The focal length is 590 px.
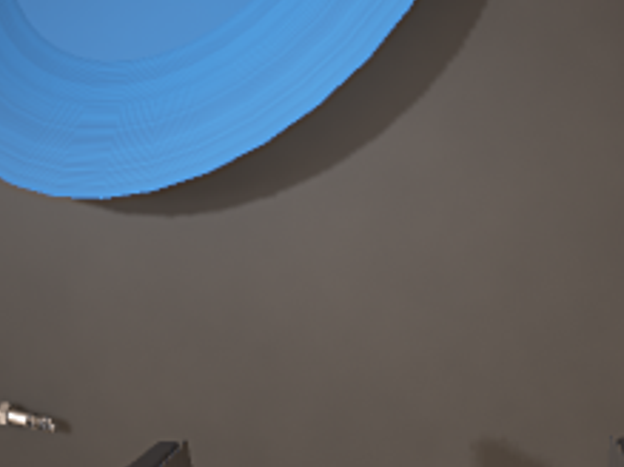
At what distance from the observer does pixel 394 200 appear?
7.87 inches

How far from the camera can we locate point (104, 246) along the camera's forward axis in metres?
0.224

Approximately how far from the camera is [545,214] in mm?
190

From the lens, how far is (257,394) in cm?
21.7

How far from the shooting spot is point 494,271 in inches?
7.69

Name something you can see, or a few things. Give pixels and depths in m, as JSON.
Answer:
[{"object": "plate", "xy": [143, 12], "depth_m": 0.207}, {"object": "bolt", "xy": [27, 420], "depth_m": 0.234}]

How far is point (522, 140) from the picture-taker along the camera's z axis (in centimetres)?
18.9

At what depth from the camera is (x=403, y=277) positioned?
20.2 centimetres
